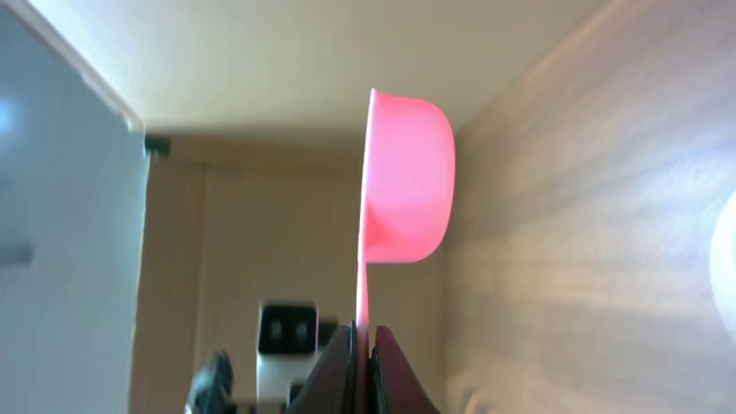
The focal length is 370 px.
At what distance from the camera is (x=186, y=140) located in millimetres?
894

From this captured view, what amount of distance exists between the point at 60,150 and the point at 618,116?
9.342 feet

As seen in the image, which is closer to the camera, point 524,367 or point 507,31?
point 507,31

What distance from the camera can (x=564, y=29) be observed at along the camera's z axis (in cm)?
51.8

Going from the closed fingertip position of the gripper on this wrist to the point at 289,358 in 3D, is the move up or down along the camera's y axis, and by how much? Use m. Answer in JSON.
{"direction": "down", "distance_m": 0.071}

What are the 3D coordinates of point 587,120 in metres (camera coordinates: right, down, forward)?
(0.297, -0.115, 0.492)

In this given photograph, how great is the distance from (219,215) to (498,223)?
635mm

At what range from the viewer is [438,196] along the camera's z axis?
131 millimetres

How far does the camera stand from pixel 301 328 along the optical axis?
27.1 cm

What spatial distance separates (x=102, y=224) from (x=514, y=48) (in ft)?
8.275

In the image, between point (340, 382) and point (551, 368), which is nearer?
point (340, 382)

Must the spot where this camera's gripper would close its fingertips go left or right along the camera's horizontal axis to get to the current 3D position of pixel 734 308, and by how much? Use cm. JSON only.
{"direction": "right", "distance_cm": 24.6}

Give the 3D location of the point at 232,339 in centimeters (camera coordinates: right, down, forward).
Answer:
(-30.9, 31.4, 87.3)

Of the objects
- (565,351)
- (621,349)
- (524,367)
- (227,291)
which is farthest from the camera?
(227,291)

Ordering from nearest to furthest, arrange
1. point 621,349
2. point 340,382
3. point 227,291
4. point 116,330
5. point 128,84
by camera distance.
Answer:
point 340,382
point 621,349
point 128,84
point 227,291
point 116,330

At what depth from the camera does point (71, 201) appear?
225.1 centimetres

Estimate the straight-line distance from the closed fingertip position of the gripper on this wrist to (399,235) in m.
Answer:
0.046

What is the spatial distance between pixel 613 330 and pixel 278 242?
0.694 m

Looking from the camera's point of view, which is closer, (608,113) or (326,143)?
(608,113)

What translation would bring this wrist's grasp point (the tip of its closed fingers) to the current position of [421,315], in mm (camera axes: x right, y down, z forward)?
(144, 239, 840)

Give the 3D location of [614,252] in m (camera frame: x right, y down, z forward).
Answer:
(0.296, 0.054, 0.437)

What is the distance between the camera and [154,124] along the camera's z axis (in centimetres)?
85.0

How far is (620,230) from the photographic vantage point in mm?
431

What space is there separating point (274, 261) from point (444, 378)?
0.511 metres

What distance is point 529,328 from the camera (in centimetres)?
59.1

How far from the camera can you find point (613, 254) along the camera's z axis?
0.438 m

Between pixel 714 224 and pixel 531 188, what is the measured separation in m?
0.281
